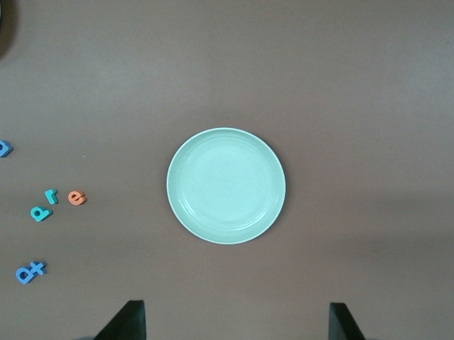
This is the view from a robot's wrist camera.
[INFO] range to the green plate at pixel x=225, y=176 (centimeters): 53.8
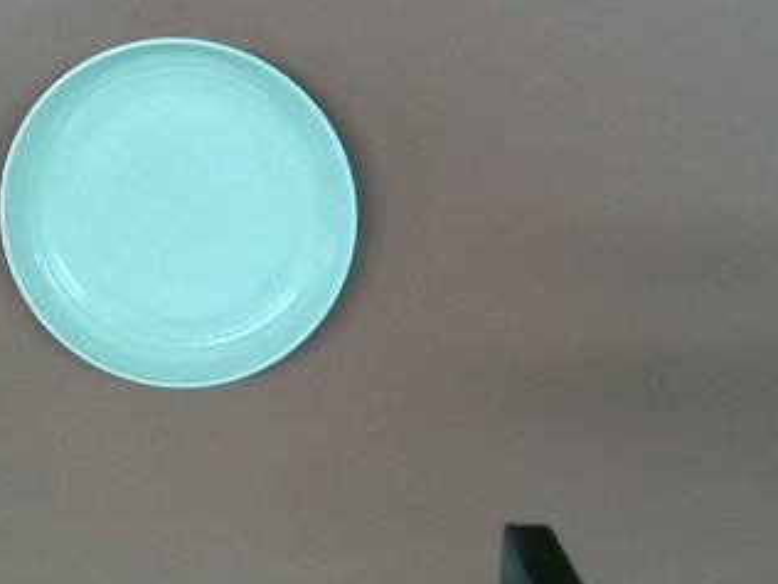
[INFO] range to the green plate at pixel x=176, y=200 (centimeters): 54.7
